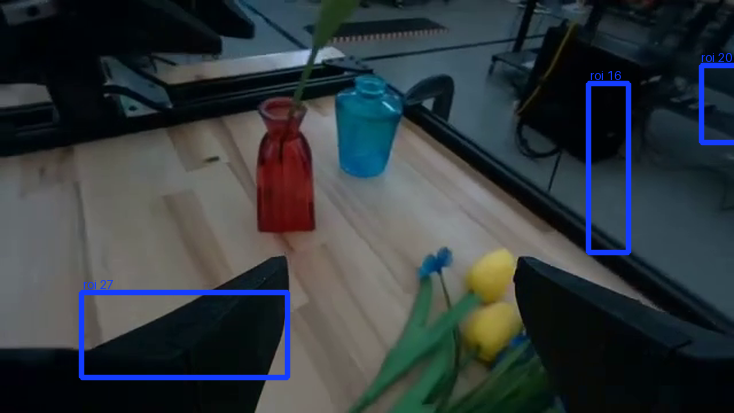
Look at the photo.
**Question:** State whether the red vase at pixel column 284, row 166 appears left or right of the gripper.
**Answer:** left

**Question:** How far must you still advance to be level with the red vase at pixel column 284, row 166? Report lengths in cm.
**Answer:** 20.0 centimetres

